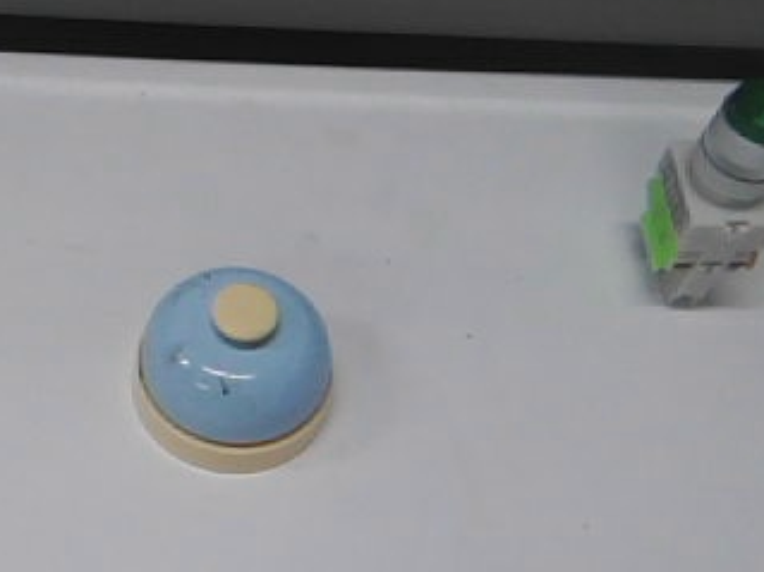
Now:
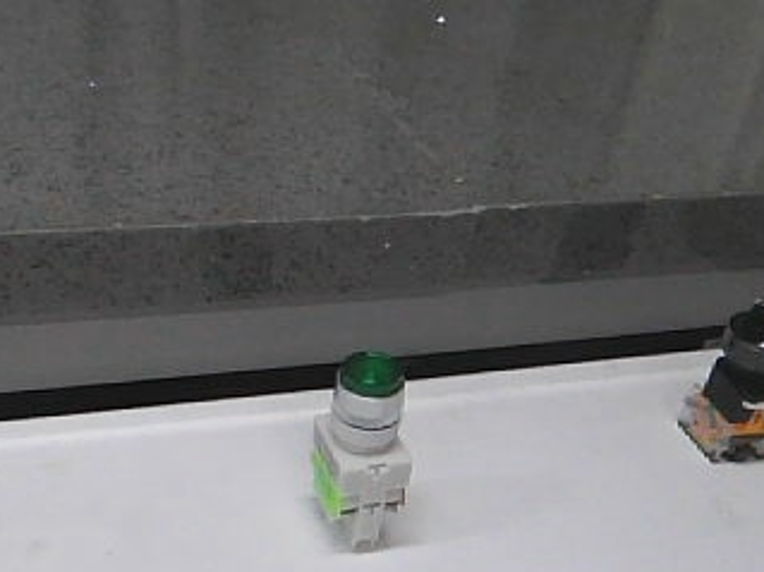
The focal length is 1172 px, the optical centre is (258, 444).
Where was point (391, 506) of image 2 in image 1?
[734, 266]
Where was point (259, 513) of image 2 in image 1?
[567, 237]
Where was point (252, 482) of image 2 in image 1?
[564, 193]
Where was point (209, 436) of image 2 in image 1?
[522, 124]
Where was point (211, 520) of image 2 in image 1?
[510, 236]
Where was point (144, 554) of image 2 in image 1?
[430, 267]
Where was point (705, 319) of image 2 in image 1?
out of view
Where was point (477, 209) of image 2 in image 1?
out of view
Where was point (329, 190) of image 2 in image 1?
out of view
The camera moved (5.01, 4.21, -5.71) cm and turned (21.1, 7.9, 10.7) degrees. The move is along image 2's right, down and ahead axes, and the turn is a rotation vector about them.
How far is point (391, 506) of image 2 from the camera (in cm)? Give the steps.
In image 1: (734, 266)
Lens distortion: small
Corrected for the turn = (734, 266) rotated by (-21.1, -7.9, -10.7) degrees = (555, 631)
Parallax in x = 555 - 391 = 164 px
Pixels from centre = 555 - 258 = 297 px
Depth = (focal length × move right - pixels from centre × move ahead) / parallax = (1172 × 5.01 - 297 × (-5.71)) / 164 = (5871.72 - (-1695.87)) / 164 = 7567.59 / 164 = 46.1 cm
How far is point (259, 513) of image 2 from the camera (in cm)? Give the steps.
In image 1: (567, 237)
Lens distortion: small
Corrected for the turn = (567, 237) rotated by (-21.1, -7.9, -10.7) degrees = (395, 634)
Parallax in x = 395 - 259 = 136 px
Pixels from centre = 395 - 258 = 137 px
Depth = (focal length × move right - pixels from centre × move ahead) / parallax = (1172 × 5.01 - 137 × (-5.71)) / 136 = (5871.72 - (-782.27)) / 136 = 6653.99 / 136 = 48.9 cm
